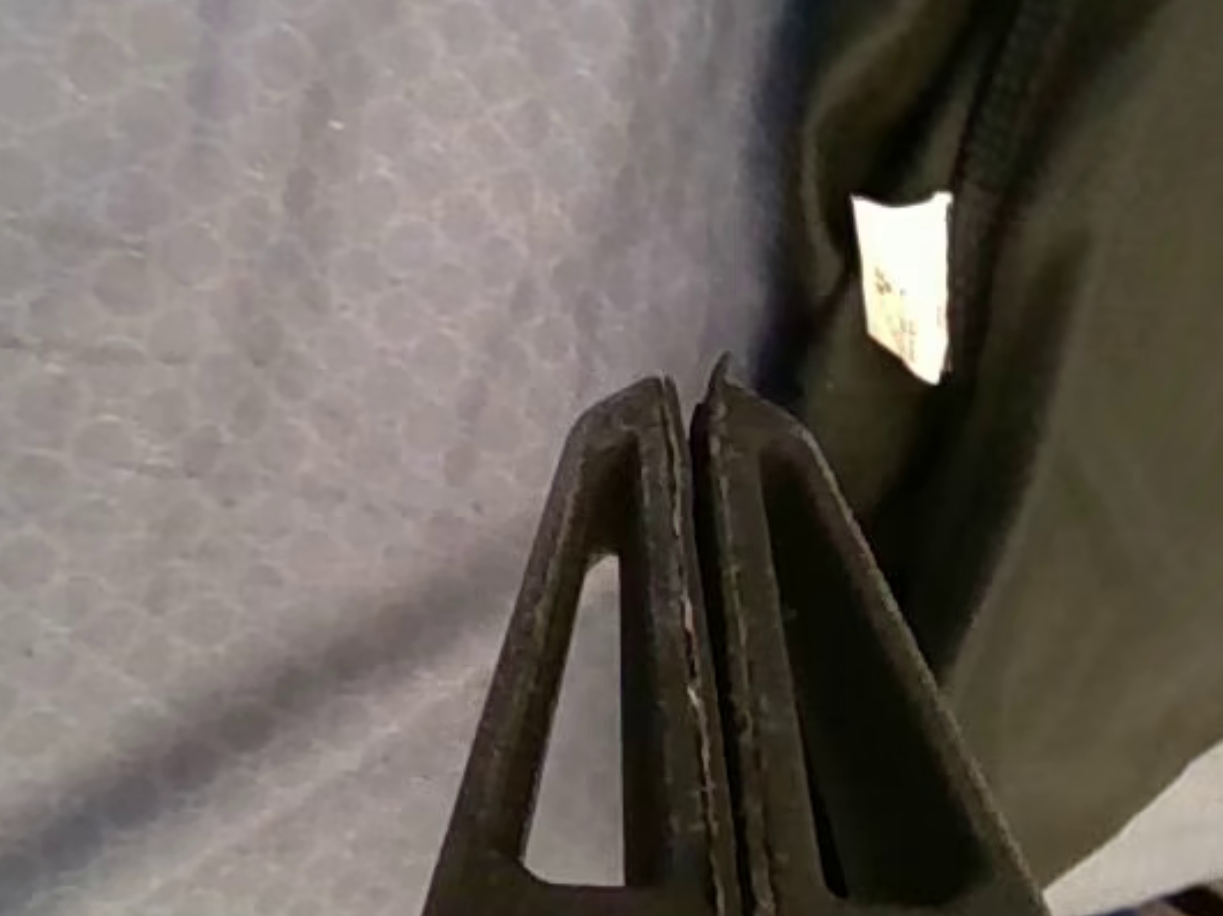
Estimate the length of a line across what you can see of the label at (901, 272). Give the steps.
True span ≈ 2.3 cm
Endpoints: (901, 208), (901, 363)
Apparent span = 363 - 208 = 155 px
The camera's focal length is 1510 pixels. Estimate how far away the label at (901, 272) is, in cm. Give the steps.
Distance = focal length * true span / apparent span = 1510 * 2.3 / 155 = 22.4 cm
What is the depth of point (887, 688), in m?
0.093
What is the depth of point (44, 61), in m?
0.159
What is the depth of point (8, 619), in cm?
17.3
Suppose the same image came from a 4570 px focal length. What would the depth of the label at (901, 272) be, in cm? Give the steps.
Distance = focal length * true span / apparent span = 4570 * 2.3 / 155 = 67.8 cm
